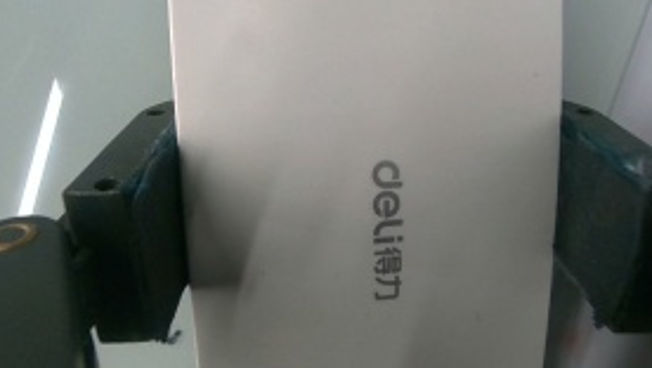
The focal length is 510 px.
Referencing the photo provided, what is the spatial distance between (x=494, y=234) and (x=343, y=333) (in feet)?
0.11

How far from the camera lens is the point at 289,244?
95 mm

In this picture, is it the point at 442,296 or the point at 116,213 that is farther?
the point at 442,296

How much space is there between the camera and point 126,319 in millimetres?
82

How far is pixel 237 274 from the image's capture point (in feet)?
0.32

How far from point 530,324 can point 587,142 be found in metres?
0.04

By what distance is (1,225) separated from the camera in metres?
0.08

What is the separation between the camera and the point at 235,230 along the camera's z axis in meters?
0.09

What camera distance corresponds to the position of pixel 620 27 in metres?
0.11

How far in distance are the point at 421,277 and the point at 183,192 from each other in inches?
1.84

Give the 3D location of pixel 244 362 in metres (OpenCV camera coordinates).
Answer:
(-0.016, 0.034, 0.101)

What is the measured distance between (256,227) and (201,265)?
0.01m

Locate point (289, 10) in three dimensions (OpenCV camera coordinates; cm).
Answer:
(-0.6, -2.9, 8.6)

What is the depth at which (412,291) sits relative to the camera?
9.8cm

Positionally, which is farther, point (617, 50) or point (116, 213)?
point (617, 50)

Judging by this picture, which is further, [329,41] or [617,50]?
[617,50]

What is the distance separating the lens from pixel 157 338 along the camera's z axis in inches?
3.32

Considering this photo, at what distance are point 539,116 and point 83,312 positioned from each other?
0.259 feet

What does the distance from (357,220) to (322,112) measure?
0.068 feet

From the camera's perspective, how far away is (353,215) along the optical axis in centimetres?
9.3

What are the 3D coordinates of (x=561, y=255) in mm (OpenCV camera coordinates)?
(44, 13, 95)
